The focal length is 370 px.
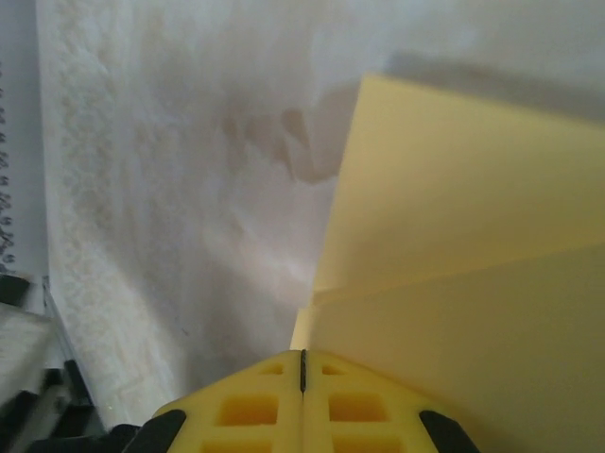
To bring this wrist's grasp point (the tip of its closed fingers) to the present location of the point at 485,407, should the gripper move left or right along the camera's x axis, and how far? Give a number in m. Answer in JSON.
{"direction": "right", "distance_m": 0.032}

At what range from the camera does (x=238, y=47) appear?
12.8 cm

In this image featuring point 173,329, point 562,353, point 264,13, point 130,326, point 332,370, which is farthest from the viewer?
point 130,326

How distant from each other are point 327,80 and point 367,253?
1.88 inches

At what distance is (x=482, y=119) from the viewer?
0.222 feet

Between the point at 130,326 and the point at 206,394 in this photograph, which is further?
the point at 130,326

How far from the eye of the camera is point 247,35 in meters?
0.124

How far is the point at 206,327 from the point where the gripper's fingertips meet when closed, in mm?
84

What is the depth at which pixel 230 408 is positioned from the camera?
0.228 ft

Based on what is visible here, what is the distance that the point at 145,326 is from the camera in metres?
0.229

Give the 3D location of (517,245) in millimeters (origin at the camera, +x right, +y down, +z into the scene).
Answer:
(37, 3, 63)

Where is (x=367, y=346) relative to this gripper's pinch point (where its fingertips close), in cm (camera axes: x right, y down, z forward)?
(1.4, -1.0, -1.1)

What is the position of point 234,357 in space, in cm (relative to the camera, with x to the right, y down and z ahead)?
(-2.7, 5.1, 14.8)

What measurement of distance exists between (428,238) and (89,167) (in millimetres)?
309

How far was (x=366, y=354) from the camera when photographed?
8.2 cm

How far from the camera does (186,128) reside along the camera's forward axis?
163 millimetres

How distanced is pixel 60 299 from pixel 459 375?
535 millimetres

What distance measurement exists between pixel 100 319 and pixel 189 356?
17.9 centimetres

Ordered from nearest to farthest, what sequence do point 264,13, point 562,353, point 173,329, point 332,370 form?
point 562,353 → point 332,370 → point 264,13 → point 173,329

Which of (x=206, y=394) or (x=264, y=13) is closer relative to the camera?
(x=206, y=394)

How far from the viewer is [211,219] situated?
153mm

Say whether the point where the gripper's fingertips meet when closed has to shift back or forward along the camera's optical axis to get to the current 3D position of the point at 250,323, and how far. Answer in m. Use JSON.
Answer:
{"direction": "forward", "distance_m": 0.044}

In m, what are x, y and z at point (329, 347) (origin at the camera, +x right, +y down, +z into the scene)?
(0.006, 0.028, 0.090)

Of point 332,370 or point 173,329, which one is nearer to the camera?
point 332,370

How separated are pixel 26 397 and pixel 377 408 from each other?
12.6cm

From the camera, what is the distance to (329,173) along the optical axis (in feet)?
0.331

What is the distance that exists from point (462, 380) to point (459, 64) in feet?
0.199
